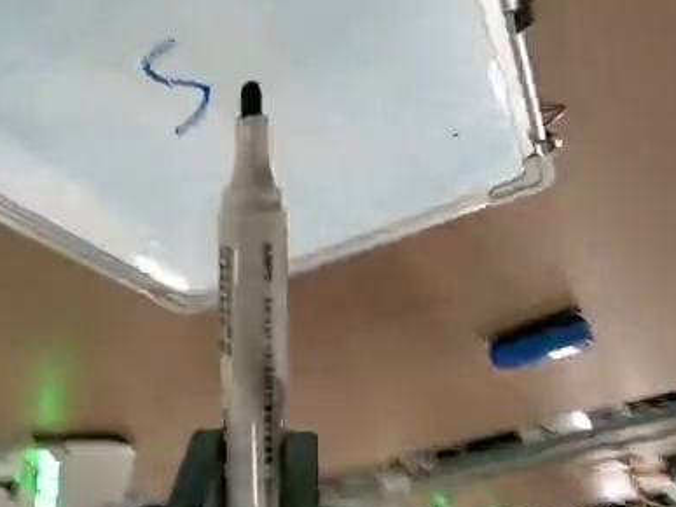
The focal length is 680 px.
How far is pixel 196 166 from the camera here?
1.245ft

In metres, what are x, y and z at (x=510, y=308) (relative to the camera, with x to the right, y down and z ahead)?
(0.177, 0.057, 0.714)

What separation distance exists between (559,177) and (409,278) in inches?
6.28

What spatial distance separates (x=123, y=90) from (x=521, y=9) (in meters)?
0.19

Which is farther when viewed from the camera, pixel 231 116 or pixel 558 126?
pixel 558 126

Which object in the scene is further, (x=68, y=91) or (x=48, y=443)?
(x=48, y=443)

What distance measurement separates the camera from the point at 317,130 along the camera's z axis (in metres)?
0.37

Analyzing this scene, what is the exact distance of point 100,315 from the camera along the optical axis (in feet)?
1.75

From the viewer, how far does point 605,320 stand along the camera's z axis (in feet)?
2.68

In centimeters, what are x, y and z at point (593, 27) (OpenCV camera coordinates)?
(13.0, -11.6, 35.3)

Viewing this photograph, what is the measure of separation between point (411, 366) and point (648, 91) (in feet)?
1.58

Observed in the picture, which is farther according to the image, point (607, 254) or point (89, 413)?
point (89, 413)

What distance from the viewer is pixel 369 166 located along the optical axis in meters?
0.41

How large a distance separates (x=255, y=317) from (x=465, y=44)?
0.798 ft

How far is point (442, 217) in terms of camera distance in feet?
1.56

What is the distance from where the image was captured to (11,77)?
0.28 meters

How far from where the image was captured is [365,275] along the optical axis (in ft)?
1.86

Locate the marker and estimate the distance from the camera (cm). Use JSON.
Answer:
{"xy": [255, 362], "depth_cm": 13.4}
